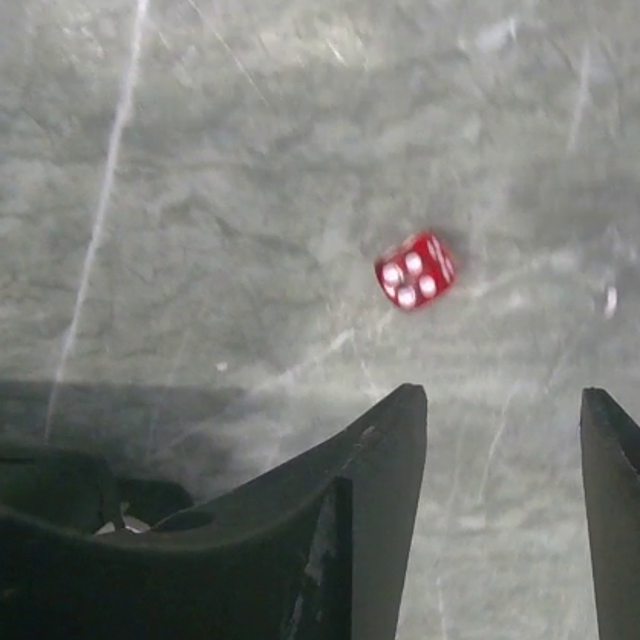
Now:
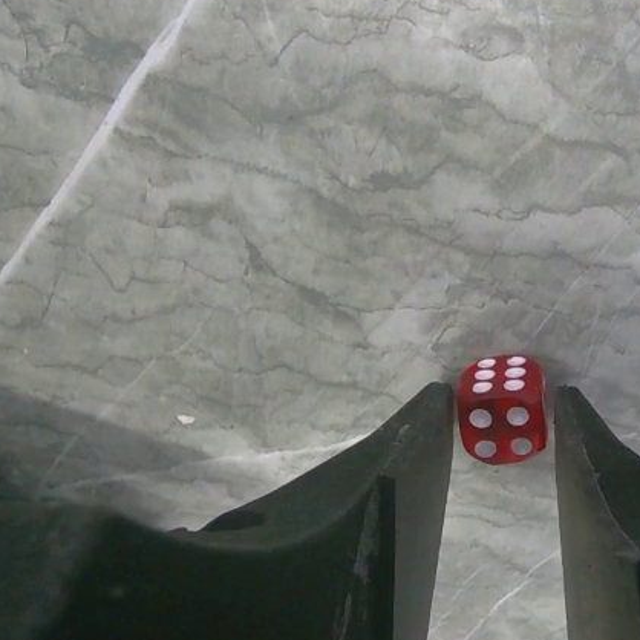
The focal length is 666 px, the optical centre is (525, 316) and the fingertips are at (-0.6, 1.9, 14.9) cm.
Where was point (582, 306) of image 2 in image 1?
[445, 182]
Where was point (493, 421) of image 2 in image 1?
[402, 273]
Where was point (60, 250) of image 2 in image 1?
[107, 268]
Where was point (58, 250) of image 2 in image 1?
[106, 269]
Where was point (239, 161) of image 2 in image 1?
[192, 164]
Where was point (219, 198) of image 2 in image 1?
[189, 194]
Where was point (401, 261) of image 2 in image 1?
[316, 194]
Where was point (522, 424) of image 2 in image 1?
[421, 268]
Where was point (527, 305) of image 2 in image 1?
[408, 194]
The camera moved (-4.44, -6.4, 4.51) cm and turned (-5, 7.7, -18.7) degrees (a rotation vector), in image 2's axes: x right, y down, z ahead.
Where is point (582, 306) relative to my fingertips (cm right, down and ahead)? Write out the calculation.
Same point in image 1: (445, 182)
Lens distortion: small
With the camera's turn undone = (445, 182) rotated by (5, -7.7, 18.7) degrees = (410, 83)
Parallax in y = 83 - 306 = -223 px
Pixels from centre = 83 - 316 = -233 px
Depth = (focal length · move down - pixels from centre · move ahead) / parallax = (666 · (-6.4) - (-233) · 4.51) / (-223) = (-4262.4 - (-1050.83)) / (-223) = -3211.57 / (-223) = 14.4 cm
Right of the camera = (x - centre x) · depth / focal length = (582 - 525) · 14.4 / 666 = 1.2 cm
Down from the camera = (y - centre y) · depth / focal length = (306 - 316) · 14.4 / 666 = -0.2 cm
Offset = (right, down, depth) - fingertips = (1.2, -0.2, 14.4) - (-0.6, 1.9, 14.9) = (1.8, -2.1, -0.5) cm
Between the fingers? maybe
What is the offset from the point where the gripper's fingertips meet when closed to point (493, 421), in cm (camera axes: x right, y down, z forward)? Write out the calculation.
Same point in image 1: (402, 273)
Lens distortion: small
With the camera's turn undone = (402, 273) rotated by (5, -7.7, 18.7) degrees = (337, 159)
Parallax in y = 159 - 421 = -262 px
Pixels from centre = 159 - 316 = -157 px
Depth = (focal length · move down - pixels from centre · move ahead) / parallax = (666 · (-6.4) - (-157) · 4.51) / (-262) = (-4262.4 - (-708.07)) / (-262) = -3554.33 / (-262) = 13.6 cm
Right of the camera = (x - centre x) · depth / focal length = (493 - 525) · 13.6 / 666 = -0.7 cm
Down from the camera = (y - centre y) · depth / focal length = (421 - 316) · 13.6 / 666 = 2.1 cm
Offset = (right, down, depth) - fingertips = (-0.7, 2.1, 13.6) - (-0.6, 1.9, 14.9) = (-0.1, 0.2, -1.3) cm
Between the fingers? yes
